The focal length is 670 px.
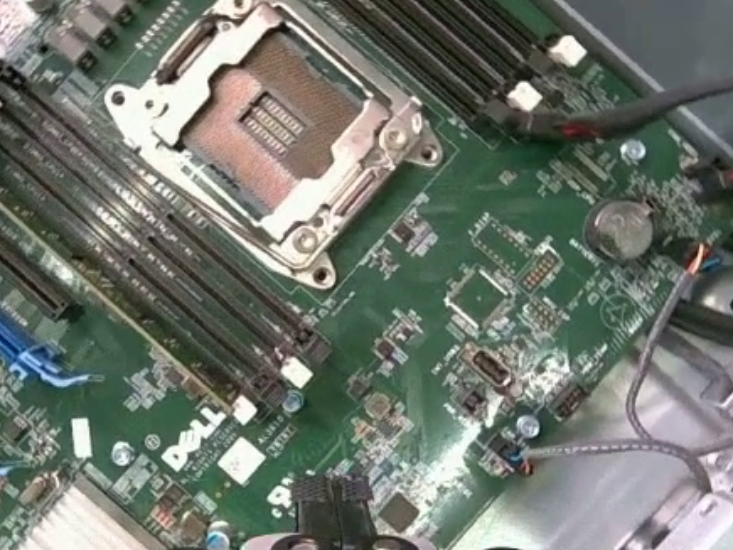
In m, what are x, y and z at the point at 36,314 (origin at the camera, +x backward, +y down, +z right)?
(-0.223, 0.014, -0.117)

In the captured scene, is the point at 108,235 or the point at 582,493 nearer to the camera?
the point at 108,235

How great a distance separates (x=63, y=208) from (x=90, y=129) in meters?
0.03

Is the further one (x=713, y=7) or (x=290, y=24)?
(x=290, y=24)

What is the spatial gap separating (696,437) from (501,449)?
0.08 metres

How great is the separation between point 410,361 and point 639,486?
0.10 meters

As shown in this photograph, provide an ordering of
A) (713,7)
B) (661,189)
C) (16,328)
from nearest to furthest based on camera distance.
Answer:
(713,7) < (16,328) < (661,189)

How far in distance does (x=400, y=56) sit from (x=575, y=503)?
6.74 inches

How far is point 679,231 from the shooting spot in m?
0.24

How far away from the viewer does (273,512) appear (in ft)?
0.75

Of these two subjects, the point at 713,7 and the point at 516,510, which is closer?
the point at 713,7

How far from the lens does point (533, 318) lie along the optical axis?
0.24m

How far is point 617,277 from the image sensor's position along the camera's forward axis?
0.785 ft

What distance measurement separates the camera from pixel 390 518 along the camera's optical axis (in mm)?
230

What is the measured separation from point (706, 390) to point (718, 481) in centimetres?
3.3

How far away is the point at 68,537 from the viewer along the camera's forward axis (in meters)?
0.21

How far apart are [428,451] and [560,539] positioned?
62mm

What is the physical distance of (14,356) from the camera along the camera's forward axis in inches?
8.35

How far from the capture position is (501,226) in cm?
23.6

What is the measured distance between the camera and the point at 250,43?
225mm

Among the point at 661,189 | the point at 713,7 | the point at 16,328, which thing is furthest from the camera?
the point at 661,189

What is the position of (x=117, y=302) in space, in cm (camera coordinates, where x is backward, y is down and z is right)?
(-21.7, 0.9, -8.4)

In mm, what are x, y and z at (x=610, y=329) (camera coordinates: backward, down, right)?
(-239, 19, 84)
